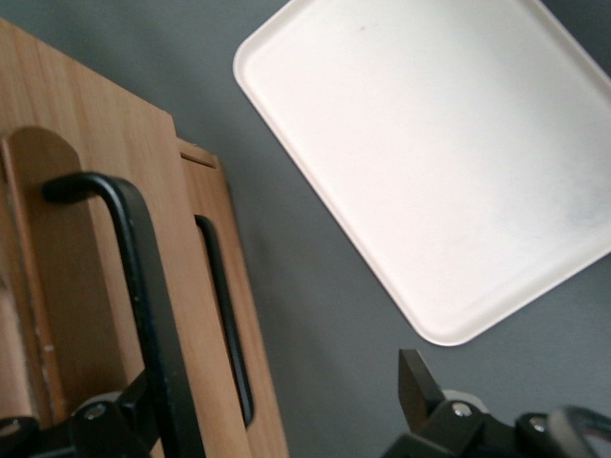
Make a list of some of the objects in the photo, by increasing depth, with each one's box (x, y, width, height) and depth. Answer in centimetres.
- wooden cabinet: [0, 20, 287, 437], 13.3 cm
- white tray: [234, 0, 377, 345], 35.9 cm

